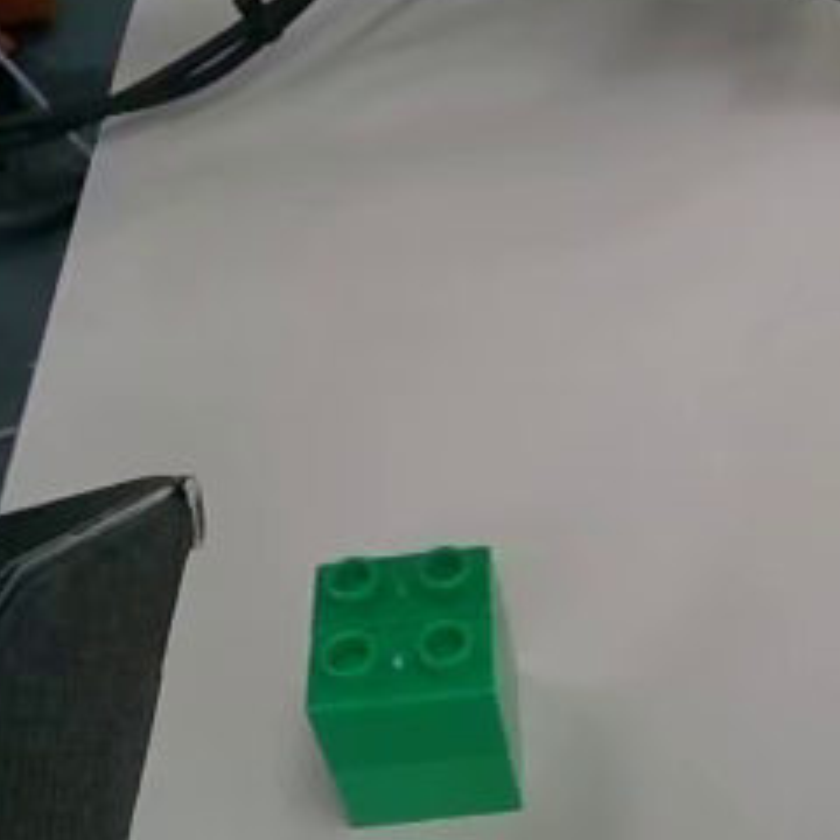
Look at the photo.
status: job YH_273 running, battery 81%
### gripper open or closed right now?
I can't tell, since only one dark finger-like part is visible at the left edge.

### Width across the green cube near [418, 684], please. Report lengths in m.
about 0.032 meters

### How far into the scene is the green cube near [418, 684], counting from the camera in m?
about 0.219 meters

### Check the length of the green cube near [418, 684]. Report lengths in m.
about 0.046 meters

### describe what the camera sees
A green toy brick with four round studs stands on a white tabletop, with a dark grey part at the lower left and black cables at the top left.

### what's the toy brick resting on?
The toy brick is resting on the white table.

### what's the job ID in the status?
The job ID is YH_273.

